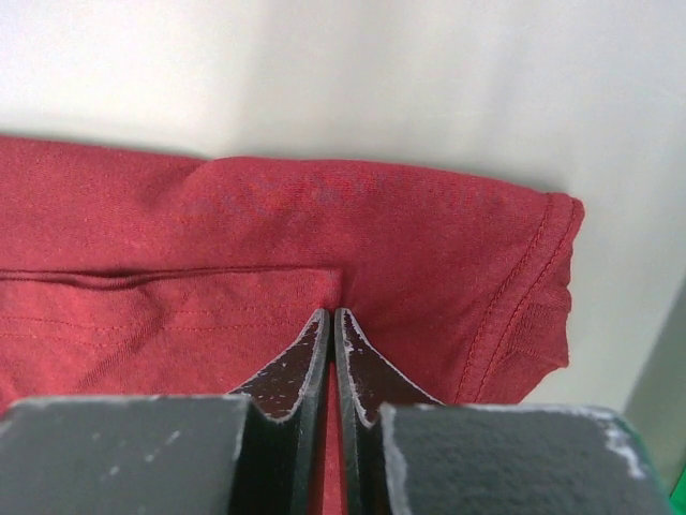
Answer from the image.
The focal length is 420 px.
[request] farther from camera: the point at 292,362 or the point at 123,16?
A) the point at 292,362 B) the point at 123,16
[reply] B)
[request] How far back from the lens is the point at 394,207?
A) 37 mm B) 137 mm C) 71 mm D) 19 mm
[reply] B)
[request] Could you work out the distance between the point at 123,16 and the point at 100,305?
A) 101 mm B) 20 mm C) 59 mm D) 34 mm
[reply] A)
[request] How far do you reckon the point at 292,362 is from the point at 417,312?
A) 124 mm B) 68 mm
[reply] B)
